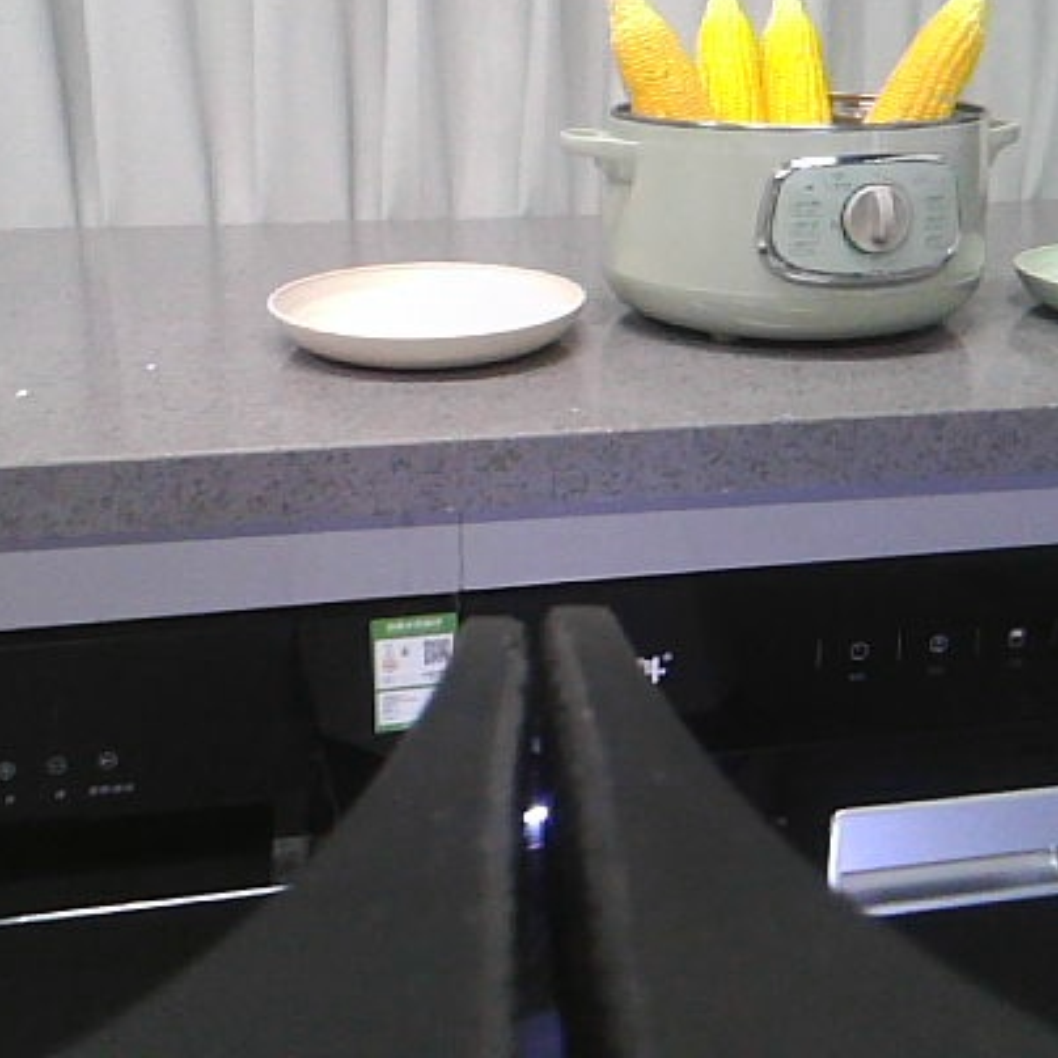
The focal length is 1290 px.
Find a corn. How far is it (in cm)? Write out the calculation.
Position in the image: (930, 77)
Edge pixels: (912, 41), (969, 73)
Size in the image = √((969 − 912)² + (73 − 41)²) = 65 px
Real size ≈ 4.2 cm
Depth = focal length × real size ÷ size in the image = 1290 × 4.2 ÷ 65 = 83.4 cm
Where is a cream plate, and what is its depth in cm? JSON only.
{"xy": [378, 312], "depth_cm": 84.7}
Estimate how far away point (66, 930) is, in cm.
69.9
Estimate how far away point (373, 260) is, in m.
1.054
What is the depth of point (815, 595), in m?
0.707
